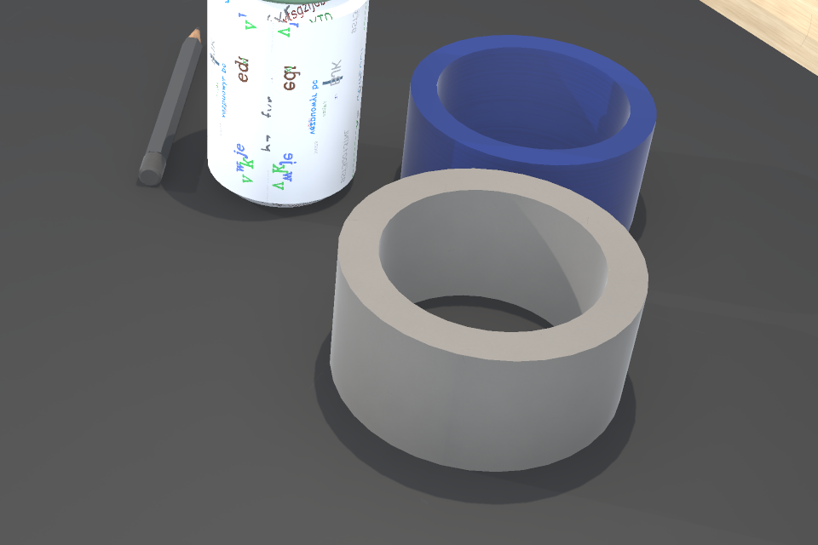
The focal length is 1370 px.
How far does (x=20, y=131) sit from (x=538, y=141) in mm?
218

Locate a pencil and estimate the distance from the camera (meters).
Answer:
(170, 111), 0.577 meters

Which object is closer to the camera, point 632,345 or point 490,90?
point 632,345

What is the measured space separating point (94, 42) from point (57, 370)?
0.22 m

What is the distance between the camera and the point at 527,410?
42.7cm

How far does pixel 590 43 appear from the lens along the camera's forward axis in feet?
2.21

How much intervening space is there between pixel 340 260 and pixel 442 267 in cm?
6.7

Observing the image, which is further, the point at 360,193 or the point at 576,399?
the point at 360,193

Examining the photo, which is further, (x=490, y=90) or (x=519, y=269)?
(x=490, y=90)

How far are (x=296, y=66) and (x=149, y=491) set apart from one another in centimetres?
16.6

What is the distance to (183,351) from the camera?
474 mm

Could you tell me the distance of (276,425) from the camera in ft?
1.48

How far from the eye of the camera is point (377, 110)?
1.996 ft

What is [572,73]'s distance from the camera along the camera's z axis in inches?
22.33

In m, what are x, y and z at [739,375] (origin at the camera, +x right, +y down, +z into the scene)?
(0.118, 0.037, 0.490)

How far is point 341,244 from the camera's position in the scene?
450 millimetres

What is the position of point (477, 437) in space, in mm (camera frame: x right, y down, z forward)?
(22, 52, 433)

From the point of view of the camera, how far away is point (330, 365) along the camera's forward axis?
0.47 m
